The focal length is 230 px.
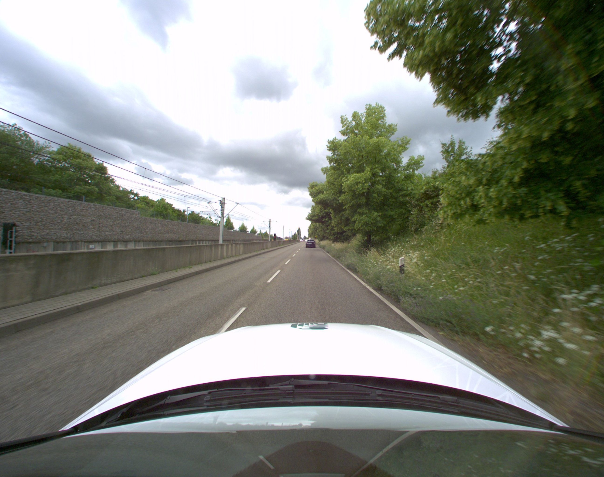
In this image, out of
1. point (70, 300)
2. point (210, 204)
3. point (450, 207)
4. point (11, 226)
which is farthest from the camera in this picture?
point (210, 204)

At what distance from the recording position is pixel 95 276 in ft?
20.5

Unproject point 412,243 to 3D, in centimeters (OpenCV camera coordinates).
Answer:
(541, 30, 1149)

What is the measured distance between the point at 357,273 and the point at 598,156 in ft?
25.0

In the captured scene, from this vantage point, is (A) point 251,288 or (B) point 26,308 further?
(A) point 251,288

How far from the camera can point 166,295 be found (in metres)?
6.26

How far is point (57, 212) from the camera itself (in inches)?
547

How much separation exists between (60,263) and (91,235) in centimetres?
1414

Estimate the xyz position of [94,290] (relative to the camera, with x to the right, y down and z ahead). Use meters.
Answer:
(-5.68, 1.41, 6.05)

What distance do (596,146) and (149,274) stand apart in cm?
1123

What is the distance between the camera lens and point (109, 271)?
21.8 ft

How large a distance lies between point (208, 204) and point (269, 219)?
33486 mm

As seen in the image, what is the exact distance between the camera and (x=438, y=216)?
4278 mm

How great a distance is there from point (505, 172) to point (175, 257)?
1102cm

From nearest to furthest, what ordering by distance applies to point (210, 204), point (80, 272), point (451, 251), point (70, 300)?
point (70, 300) < point (80, 272) < point (451, 251) < point (210, 204)

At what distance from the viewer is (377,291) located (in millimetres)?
6625

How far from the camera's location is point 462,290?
17.0 feet

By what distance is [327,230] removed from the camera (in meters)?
29.4

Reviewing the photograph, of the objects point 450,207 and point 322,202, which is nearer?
point 450,207

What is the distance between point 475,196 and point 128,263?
935 centimetres

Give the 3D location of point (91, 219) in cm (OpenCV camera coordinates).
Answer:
(-1526, -123, 1609)

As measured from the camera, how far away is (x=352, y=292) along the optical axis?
21.0 feet

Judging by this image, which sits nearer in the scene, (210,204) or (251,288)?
(251,288)
